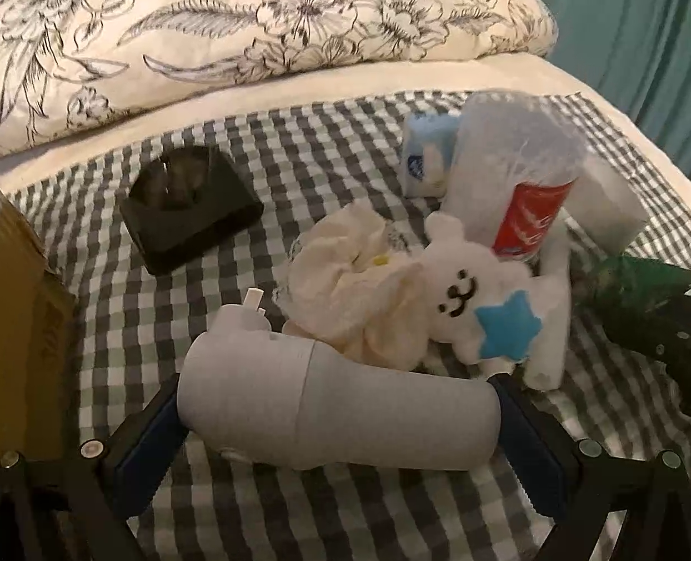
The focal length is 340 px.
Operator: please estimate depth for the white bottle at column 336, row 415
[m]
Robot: 0.087 metres
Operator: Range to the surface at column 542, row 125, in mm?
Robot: 127 millimetres
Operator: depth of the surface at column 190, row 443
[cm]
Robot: 12.2 centimetres
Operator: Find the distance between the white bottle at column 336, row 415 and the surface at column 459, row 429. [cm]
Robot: 3.7 centimetres
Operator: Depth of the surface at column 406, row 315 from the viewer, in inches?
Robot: 5.1 inches
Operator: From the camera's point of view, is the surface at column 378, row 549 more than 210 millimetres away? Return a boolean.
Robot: false
